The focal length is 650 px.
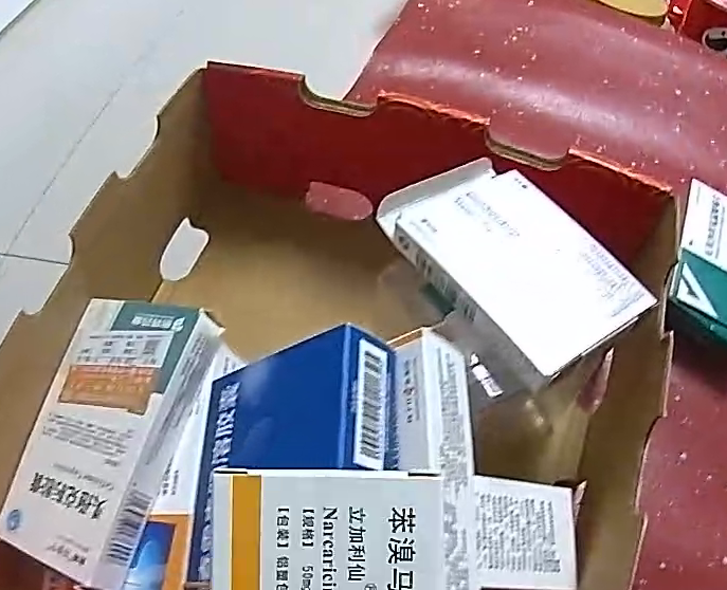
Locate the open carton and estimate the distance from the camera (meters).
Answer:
(226,255), 0.353 meters

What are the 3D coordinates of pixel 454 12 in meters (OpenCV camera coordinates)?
(0.081, -0.257, 0.539)

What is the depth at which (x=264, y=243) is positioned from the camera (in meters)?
0.36

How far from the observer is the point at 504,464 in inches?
11.73

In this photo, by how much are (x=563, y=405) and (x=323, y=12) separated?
57.16 inches

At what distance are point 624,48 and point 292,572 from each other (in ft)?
1.87

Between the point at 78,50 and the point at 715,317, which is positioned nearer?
the point at 715,317

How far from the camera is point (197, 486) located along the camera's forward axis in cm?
22.6

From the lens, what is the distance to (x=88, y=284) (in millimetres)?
269

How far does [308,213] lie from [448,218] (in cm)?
11.8

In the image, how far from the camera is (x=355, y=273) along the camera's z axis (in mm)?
350

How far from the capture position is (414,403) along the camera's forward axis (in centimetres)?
21.1

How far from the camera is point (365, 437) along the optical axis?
7.93 inches

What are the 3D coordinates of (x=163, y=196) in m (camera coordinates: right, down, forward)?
(-0.101, -0.055, 0.325)

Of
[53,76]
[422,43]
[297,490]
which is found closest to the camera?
[297,490]

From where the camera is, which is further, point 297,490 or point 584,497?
point 584,497

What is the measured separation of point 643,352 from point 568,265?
0.06 metres

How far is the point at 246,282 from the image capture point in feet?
1.13
